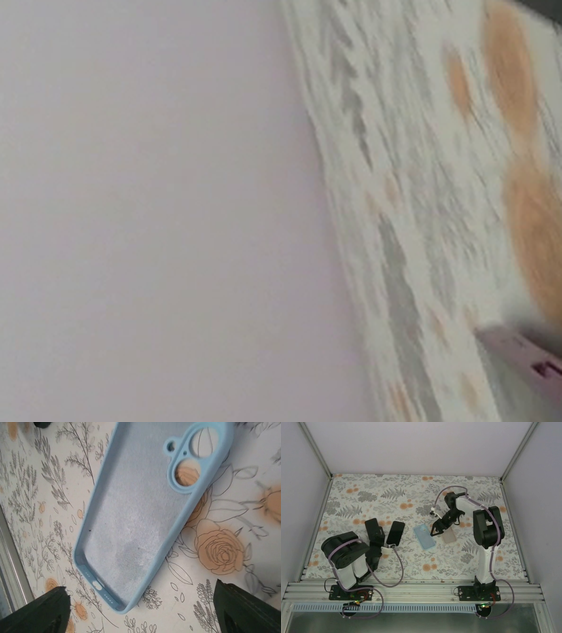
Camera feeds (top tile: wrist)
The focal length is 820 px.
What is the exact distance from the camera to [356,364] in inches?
24.87

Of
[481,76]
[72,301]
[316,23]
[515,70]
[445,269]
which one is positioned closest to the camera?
[515,70]

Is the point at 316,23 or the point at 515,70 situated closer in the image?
the point at 515,70

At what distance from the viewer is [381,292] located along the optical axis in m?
0.445

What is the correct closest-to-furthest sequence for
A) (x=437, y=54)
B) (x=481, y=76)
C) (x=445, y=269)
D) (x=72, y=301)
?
1. (x=481, y=76)
2. (x=437, y=54)
3. (x=445, y=269)
4. (x=72, y=301)

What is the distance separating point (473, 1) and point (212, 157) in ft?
1.291

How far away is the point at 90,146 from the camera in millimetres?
557

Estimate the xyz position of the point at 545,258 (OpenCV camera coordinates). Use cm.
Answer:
(6.1, 1.1, 18.5)

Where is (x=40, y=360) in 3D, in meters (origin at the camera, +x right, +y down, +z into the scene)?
(-0.170, 0.107, 0.590)

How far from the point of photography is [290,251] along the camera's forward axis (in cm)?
59.8

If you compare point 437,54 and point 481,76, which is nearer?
point 481,76

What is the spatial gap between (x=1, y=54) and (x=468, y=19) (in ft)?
1.332

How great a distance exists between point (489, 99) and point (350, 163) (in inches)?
8.95

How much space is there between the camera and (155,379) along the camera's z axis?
23.95 inches

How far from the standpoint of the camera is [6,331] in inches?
22.89

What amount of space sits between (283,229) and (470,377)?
0.315 metres

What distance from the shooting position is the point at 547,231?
0.181 metres

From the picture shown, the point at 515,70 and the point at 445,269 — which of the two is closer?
the point at 515,70

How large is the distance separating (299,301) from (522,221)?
0.423m

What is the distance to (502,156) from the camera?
19.7cm

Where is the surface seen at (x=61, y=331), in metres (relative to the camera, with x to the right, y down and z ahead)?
(-0.154, 0.086, 0.588)

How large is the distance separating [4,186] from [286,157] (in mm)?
189

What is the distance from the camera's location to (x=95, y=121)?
1.815 feet
